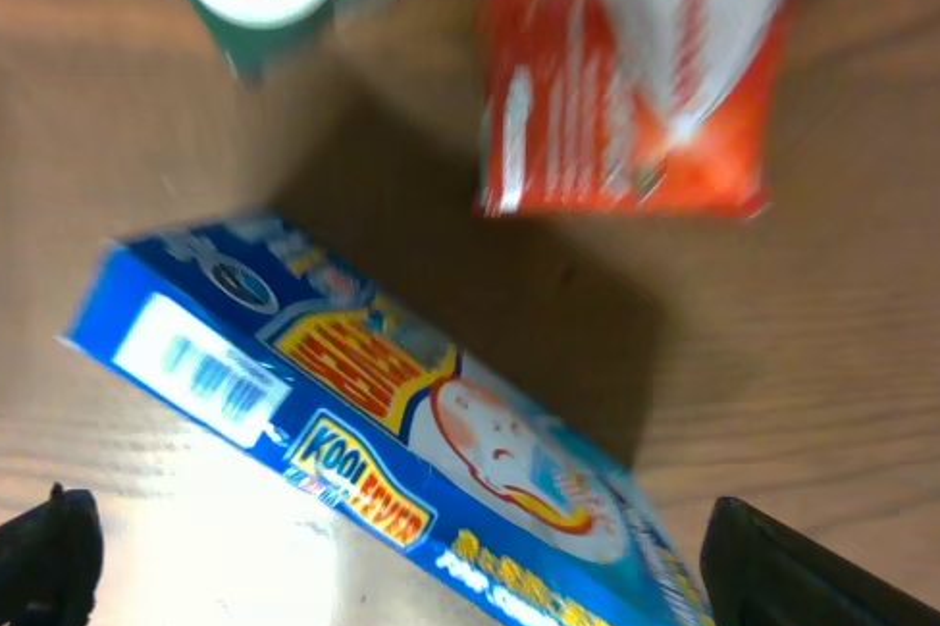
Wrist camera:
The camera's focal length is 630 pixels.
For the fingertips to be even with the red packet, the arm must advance 12.3 centimeters.
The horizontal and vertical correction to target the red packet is 6.7 centimeters right and 6.4 centimeters up.
